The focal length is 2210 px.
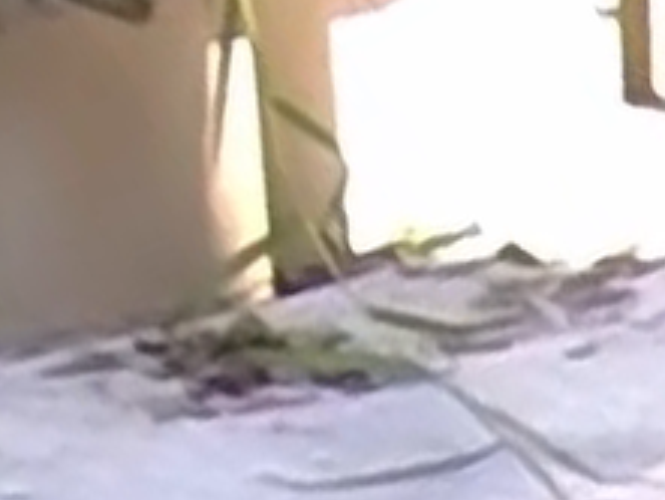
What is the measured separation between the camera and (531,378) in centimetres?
182.1

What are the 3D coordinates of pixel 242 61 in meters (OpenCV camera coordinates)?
(-0.101, -0.210, 2.484)

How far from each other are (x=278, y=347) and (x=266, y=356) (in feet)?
0.15

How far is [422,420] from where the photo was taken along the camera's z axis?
1.77 m

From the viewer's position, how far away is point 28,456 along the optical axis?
1773 mm

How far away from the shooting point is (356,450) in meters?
1.70

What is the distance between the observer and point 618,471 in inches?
62.71

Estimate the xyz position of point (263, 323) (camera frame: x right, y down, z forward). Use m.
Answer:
(-0.067, 0.072, 2.149)

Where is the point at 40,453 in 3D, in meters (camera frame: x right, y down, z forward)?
(-0.235, 0.164, 1.775)

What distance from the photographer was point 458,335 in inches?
79.11

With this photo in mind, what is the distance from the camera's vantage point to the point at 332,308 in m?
2.23

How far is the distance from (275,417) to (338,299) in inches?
16.59

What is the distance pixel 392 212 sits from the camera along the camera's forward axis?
2651 millimetres

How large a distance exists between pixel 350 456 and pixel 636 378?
9.94 inches

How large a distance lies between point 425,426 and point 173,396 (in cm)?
28.7

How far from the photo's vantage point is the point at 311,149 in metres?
2.47
